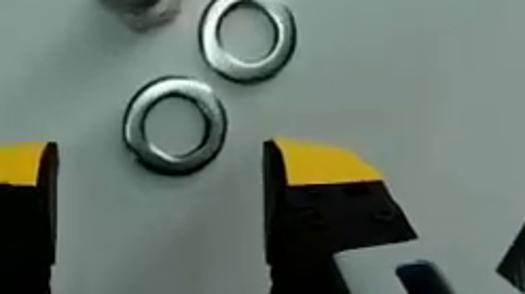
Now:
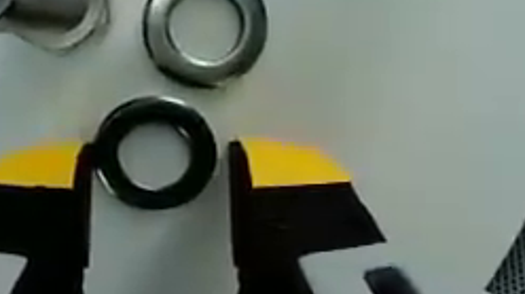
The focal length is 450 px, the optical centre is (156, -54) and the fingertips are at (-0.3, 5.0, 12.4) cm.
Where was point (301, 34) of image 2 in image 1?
[327, 59]
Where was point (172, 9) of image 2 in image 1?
[224, 15]
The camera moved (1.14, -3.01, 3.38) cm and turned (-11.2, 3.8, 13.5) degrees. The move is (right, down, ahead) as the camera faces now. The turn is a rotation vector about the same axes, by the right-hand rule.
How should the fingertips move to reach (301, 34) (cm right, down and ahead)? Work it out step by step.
In image 1: (327, 59)
Lens distortion: large, but it mostly cancels out here
Corrected for the turn = (327, 59) rotated by (11.2, -3.8, -13.5) degrees = (301, -69)
Disparity in y = -69 − 34 = -103 px
Pixels from centre = -69 − (-54) = -15 px
Depth = (focal length × move down − pixels from centre × move ahead) ÷ disparity = (450 × (-3.01) − (-15) × 3.38) ÷ (-103) = (-1354.5 − (-50.7)) ÷ (-103) = -1303.8 ÷ (-103) = 12.7 cm
Right of the camera ≈ 4.3 cm
Down from the camera ≈ 2.6 cm
From the fingertips = (right, down, depth) − fingertips = (4.3, 2.6, 12.7) − (-0.3, 5.0, 12.4) = (4.6, -2.4, 0.3) cm
Between the fingers? no
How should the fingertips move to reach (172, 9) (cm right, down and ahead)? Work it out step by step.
In image 1: (224, 15)
Lens distortion: small
Corrected for the turn = (224, 15) rotated by (11.2, -3.8, -13.5) degrees = (197, -87)
Disparity in y = -87 − 9 = -96 px
Pixels from centre = -87 − (-54) = -33 px
Depth = (focal length × move down − pixels from centre × move ahead) ÷ disparity = (450 × (-3.01) − (-33) × 3.38) ÷ (-96) = (-1354.5 − (-111.54)) ÷ (-96) = -1242.96 ÷ (-96) = 12.9 cm
Right of the camera = (x − centre x) × depth ÷ focal length = (172 − 156) × 12.9 ÷ 450 = 0.5 cm
Down from the camera = (y − centre y) × depth ÷ focal length = (9 − (-54)) × 12.9 ÷ 450 = 1.8 cm
From the fingertips = (right, down, depth) − fingertips = (0.5, 1.8, 12.9) − (-0.3, 5.0, 12.4) = (0.8, -3.2, 0.5) cm
Between the fingers? no
